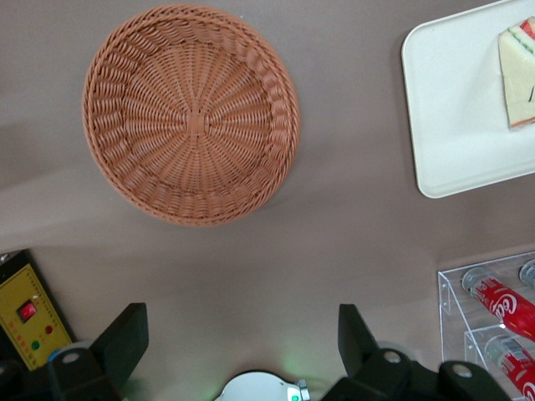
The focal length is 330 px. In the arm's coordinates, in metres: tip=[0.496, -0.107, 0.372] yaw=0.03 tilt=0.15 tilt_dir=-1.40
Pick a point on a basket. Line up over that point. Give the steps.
Basket: pixel (190, 106)
Going straight down, the gripper lands at: (255, 168)
Offset right in the image ≈ -0.091 m
Offset up in the image ≈ 0.093 m
Image right, in the arm's axes = (cos(yaw), sin(yaw)) = (cos(0.03), sin(0.03)) = (1.000, 0.030)
Image up, in the arm's axes = (-sin(yaw), cos(yaw)) = (-0.030, 1.000)
Move = offset right * image right + offset up * image up = -0.091 * (1.000, 0.030) + 0.093 * (-0.030, 1.000) = (-0.094, 0.090) m
New position = tip + move = (0.496, -0.107) + (-0.094, 0.090) = (0.402, -0.017) m
Length of the move = sqrt((-0.094)^2 + 0.090^2) = 0.130 m
Lined up before moving (within 0.02 m)? 0.130 >= 0.02, so no
